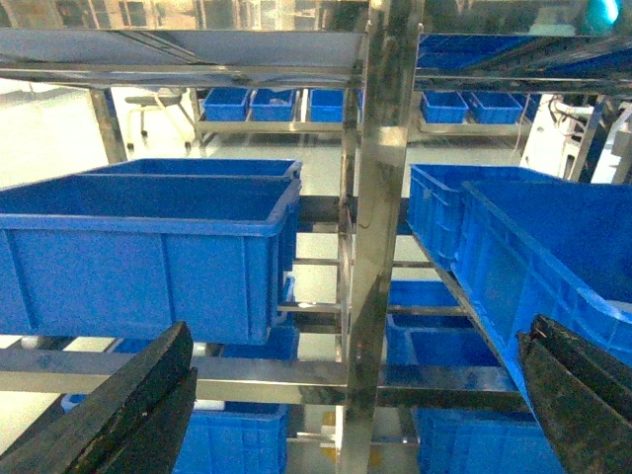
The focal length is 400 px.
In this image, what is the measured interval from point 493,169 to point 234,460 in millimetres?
993

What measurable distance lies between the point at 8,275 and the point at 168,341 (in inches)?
21.96

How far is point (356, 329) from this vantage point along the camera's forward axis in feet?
1.42

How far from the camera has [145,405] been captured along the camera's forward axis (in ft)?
0.25

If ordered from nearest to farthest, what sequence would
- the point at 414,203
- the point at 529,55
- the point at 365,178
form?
1. the point at 365,178
2. the point at 529,55
3. the point at 414,203

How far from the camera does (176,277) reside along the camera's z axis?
0.50 metres

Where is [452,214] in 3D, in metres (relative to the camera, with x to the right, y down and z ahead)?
(0.237, -0.060, 0.751)

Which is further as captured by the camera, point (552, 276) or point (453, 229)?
point (453, 229)

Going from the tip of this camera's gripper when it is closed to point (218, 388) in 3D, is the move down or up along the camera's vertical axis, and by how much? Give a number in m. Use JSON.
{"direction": "down", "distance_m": 0.153}

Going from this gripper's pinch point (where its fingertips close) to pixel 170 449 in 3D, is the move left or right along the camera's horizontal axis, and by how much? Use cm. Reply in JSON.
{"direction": "left", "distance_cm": 4.3}

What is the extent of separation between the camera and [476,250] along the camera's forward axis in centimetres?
62.7

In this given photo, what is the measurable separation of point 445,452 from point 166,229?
65.3 cm

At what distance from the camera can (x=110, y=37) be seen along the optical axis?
357mm

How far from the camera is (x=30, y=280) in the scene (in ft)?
1.68

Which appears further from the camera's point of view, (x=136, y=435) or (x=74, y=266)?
(x=74, y=266)

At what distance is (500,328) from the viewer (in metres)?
0.53

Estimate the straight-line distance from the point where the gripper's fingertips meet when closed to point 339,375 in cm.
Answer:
42.0

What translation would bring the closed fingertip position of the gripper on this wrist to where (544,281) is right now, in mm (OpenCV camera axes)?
(216, 14, 310)

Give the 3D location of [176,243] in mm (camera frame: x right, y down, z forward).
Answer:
(-181, -4, 482)

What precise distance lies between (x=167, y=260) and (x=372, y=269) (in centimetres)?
25.8

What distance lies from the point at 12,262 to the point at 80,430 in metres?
0.56

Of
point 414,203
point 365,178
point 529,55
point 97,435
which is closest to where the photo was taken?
point 97,435

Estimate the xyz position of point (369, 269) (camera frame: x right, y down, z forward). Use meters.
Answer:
(0.043, 0.022, 0.395)

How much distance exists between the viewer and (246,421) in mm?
731

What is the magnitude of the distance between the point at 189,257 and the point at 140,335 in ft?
0.46

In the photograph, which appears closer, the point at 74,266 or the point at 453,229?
the point at 74,266

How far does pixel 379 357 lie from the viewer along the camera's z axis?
0.45 meters
